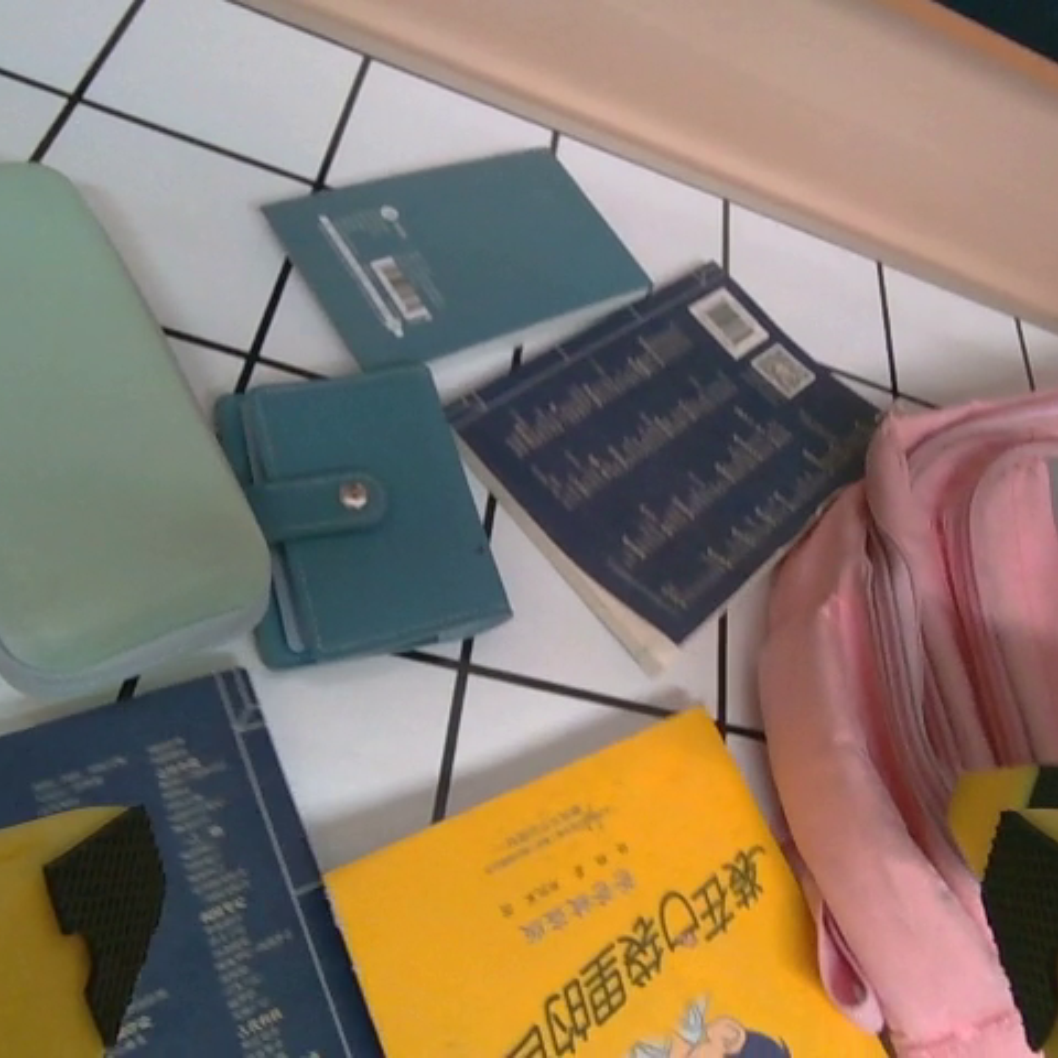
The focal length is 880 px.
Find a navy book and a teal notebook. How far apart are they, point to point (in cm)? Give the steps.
Navy book: at (686, 452), depth ≈ 36.9 cm
Teal notebook: at (455, 252), depth ≈ 37.4 cm
Difference in the image plane ≈ 13.1 cm
Depth difference = 37.4 − 36.9 = 0.5 cm
Straight-line distance = √(difference in the image plane² + depth difference²) = √(13.1² + 0.5²) = 13.1 cm
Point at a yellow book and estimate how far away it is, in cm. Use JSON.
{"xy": [587, 926], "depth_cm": 25.7}
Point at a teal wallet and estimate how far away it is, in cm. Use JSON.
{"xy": [366, 519], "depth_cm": 29.2}
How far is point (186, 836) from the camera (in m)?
0.24
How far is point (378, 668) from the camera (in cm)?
28.8
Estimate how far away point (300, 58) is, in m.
0.41
